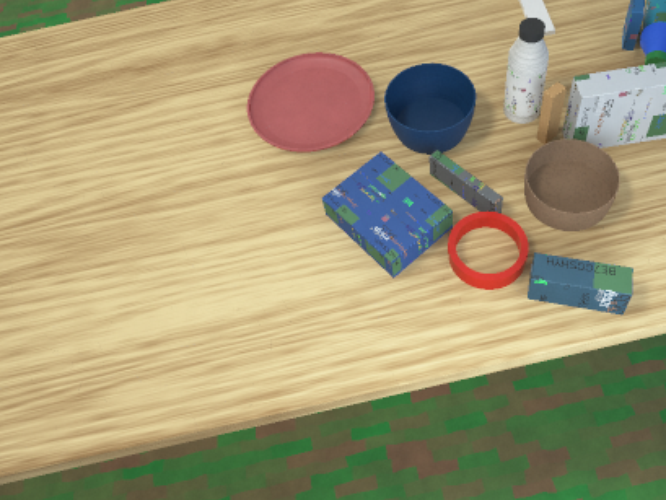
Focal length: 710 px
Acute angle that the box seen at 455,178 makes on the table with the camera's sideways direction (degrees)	47 deg
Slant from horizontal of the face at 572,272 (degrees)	0 deg
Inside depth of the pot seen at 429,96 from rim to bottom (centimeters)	5.8 centimeters
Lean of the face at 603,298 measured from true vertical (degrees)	1 deg
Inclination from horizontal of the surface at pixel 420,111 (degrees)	0 deg
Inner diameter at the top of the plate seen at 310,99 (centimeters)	17.6 centimeters
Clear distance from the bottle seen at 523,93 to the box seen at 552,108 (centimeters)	2.4 centimeters
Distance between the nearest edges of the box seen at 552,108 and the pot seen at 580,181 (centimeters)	2.7 centimeters
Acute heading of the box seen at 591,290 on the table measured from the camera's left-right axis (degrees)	15 deg
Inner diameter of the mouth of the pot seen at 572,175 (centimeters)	10.6 centimeters
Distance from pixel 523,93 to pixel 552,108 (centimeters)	5.0 centimeters
